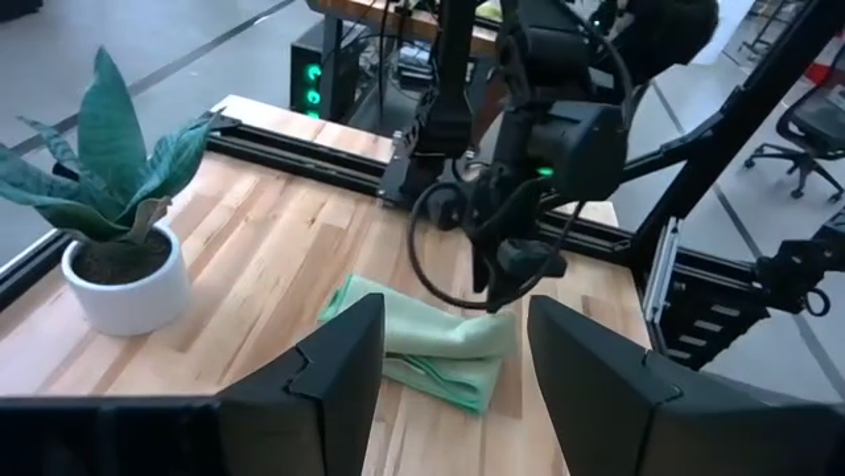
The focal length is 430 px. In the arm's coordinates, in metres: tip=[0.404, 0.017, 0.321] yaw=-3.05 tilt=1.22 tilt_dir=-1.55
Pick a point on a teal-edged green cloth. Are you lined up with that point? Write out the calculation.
Teal-edged green cloth: pixel (446, 349)
Spot straight below the gripper: below the picture
Offset right in the picture: about 0.079 m
Offset up in the picture: about 0.226 m
Picture right, in the arm's axes = (cos(yaw), sin(yaw)) = (cos(-3.05), sin(-3.05)) = (-0.996, -0.091)
Picture up, in the arm's axes = (-sin(yaw), cos(yaw)) = (0.091, -0.996)
Move = offset right * picture right + offset up * picture up = 0.079 * (-0.996, -0.091) + 0.226 * (0.091, -0.996) = (-0.058, -0.232) m
Target = tip + move = (0.404, 0.017) + (-0.058, -0.232) = (0.346, -0.215) m
Length of the move = sqrt((-0.058)^2 + (-0.232)^2) = 0.239 m
Lined up (within 0.02 m)? 0.239 >= 0.02, so no
